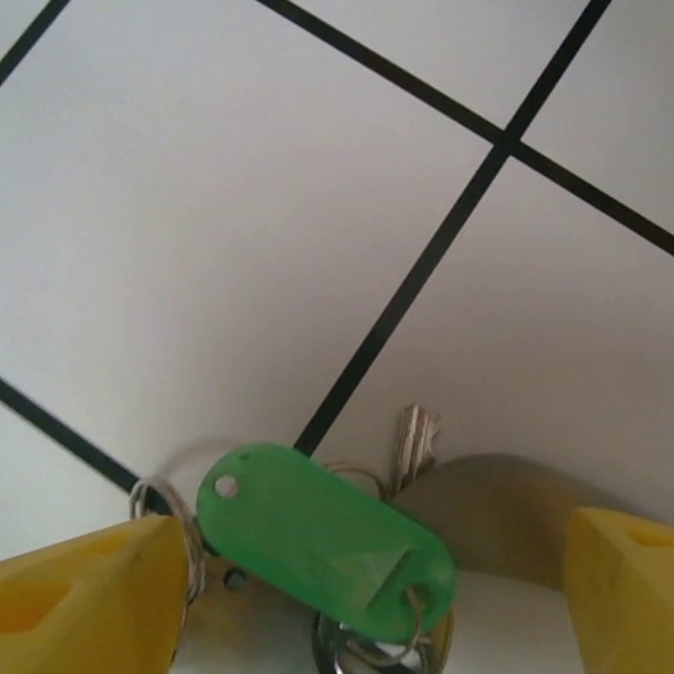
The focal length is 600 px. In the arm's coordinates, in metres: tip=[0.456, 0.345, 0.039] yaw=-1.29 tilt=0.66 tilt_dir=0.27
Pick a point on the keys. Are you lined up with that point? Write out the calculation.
Keys: pixel (321, 539)
Going straight down, the gripper lands at: (372, 535)
Gap right in the picture ≈ -0.008 m
Gap up in the picture ≈ 0.000 m
Picture right, in the arm's axes = (cos(yaw), sin(yaw)) = (cos(-1.29), sin(-1.29)) = (0.277, -0.961)
Picture up, in the arm's axes = (-sin(yaw), cos(yaw)) = (0.961, 0.277)
Move = gap right × picture right + gap up × picture up = -0.008 × (0.277, -0.961) + 0.000 × (0.961, 0.277) = (-0.002, 0.008) m
Target = tip + move = (0.456, 0.345) + (-0.002, 0.008) = (0.454, 0.353) m
Distance to move = √((-0.002)² + 0.008²) = 0.008 m
Lined up (within 0.02 m)? 0.008 < 0.02, so yes
